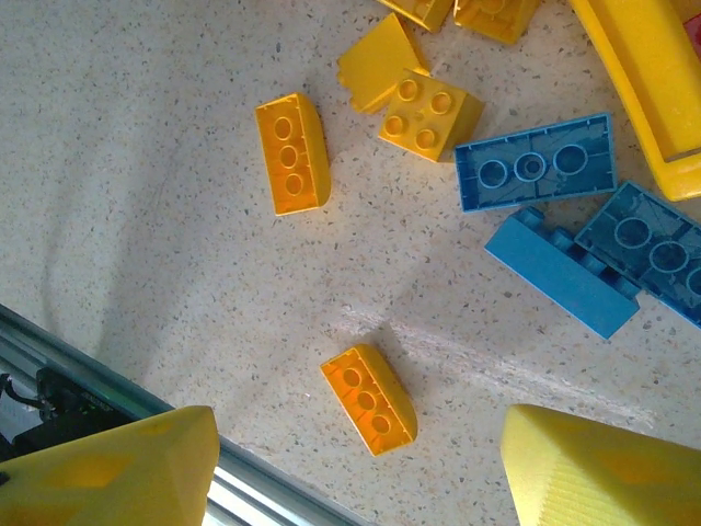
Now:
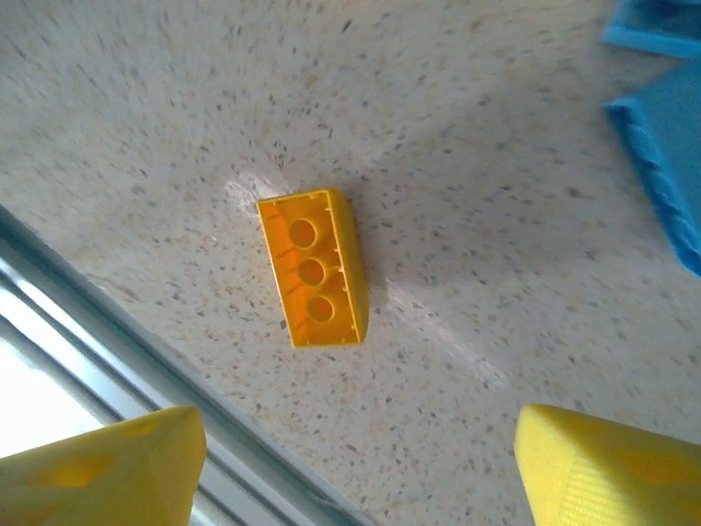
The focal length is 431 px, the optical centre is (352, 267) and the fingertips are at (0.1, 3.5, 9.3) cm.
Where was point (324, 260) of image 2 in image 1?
[371, 390]
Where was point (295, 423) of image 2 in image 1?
[405, 519]
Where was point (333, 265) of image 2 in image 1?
[377, 392]
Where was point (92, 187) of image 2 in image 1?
[228, 384]
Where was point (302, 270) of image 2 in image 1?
[360, 401]
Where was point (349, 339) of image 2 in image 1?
[406, 440]
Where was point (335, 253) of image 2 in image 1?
[374, 385]
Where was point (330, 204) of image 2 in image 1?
[359, 355]
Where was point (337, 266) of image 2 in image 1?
[379, 392]
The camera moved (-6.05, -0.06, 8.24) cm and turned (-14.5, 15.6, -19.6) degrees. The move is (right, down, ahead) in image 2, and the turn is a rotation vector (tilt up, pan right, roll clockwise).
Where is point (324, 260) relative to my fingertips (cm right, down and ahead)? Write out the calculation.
Match in image 1: (371, 390)
Lens distortion: small
Without the rotation = (371, 390) rotated by (14.5, -15.6, 19.6) degrees = (231, 261)
Disparity in x = 231 - 324 = -93 px
Pixels from centre = 231 - 352 = -121 px
Depth = (focal length * move right - pixels from centre * move ahead) / disparity = (431 * (-6.05) - (-121) * 8.24) / (-93) = (-2607.55 - (-997.04)) / (-93) = -1610.51 / (-93) = 17.3 cm
Right of the camera = (x - centre x) * depth / focal length = (324 - 352) * 17.3 / 431 = -1.1 cm
Down from the camera = (y - centre y) * depth / focal length = (260 - 267) * 17.3 / 431 = -0.3 cm
From the fingertips = (right, down, depth) - fingertips = (-1.1, -0.3, 17.3) - (0.1, 3.5, 9.3) = (-1.2, -3.8, 8.0) cm
Is that point where the fingertips would close? no
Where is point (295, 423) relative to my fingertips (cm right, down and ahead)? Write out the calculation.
Match in image 1: (405, 519)
Lens distortion: small
Without the rotation = (405, 519) rotated by (14.5, -15.6, 19.6) degrees = (226, 379)
Disparity in x = 226 - 295 = -69 px
Pixels from centre = 226 - 352 = -126 px
Depth = (focal length * move right - pixels from centre * move ahead) / disparity = (431 * (-6.05) - (-126) * 8.24) / (-69) = (-2607.55 - (-1038.24)) / (-69) = -1569.31 / (-69) = 22.7 cm
Right of the camera = (x - centre x) * depth / focal length = (295 - 352) * 22.7 / 431 = -3.0 cm
Down from the camera = (y - centre y) * depth / focal length = (423 - 267) * 22.7 / 431 = 8.2 cm
From the fingertips = (right, down, depth) - fingertips = (-3.0, 8.2, 22.7) - (0.1, 3.5, 9.3) = (-3.1, 4.7, 13.4) cm
Is that point where the fingertips would close? no
